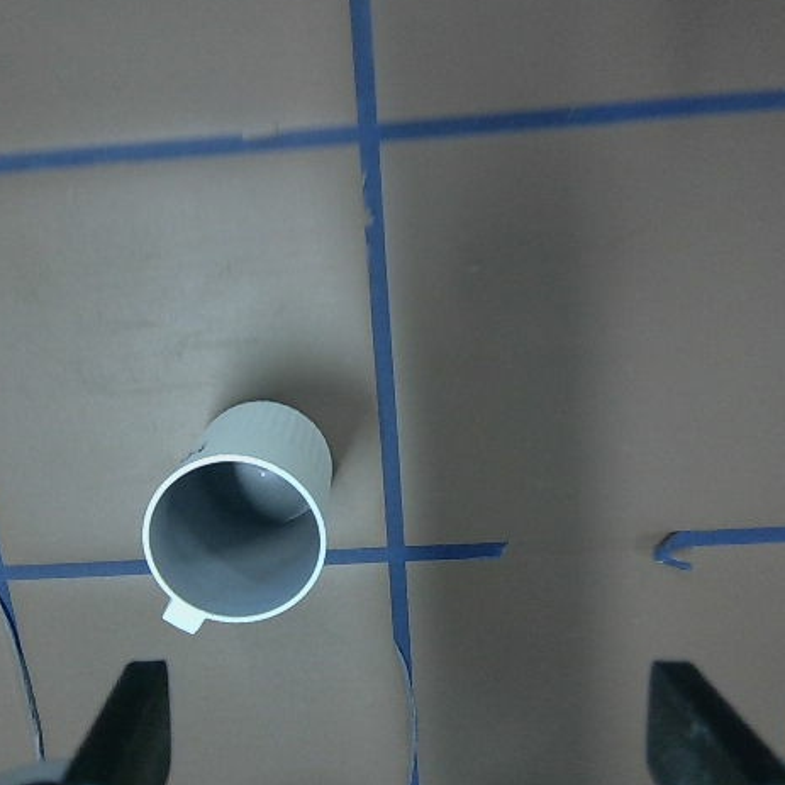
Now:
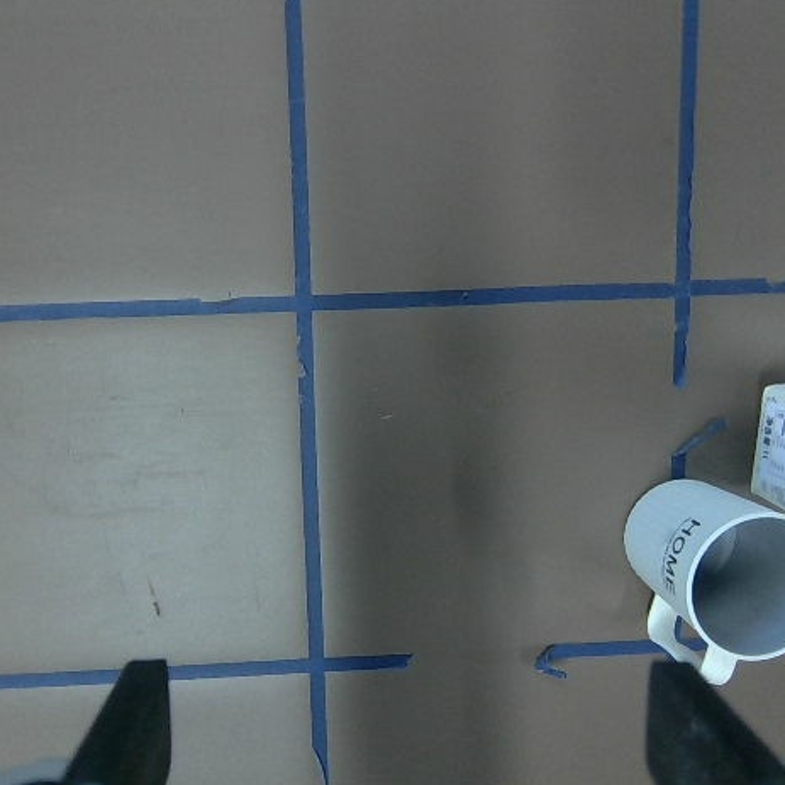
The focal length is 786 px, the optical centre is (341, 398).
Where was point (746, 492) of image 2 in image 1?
out of view
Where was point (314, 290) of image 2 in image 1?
[380, 115]
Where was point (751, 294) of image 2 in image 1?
out of view
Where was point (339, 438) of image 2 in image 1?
[418, 295]
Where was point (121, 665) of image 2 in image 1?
[179, 556]
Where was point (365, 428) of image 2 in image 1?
[449, 282]
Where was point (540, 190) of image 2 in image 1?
out of view
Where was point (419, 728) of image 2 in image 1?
[513, 623]
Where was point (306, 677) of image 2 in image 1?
[384, 567]
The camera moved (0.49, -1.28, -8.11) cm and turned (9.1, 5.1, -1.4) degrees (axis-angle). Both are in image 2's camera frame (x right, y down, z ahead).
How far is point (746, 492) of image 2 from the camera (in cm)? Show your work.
Same point in image 1: out of view, so can't triangulate
Depth by eye ≈ 52.0 cm
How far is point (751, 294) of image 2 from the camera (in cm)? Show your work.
Same point in image 1: out of view, so can't triangulate
Depth by eye ≈ 50.2 cm
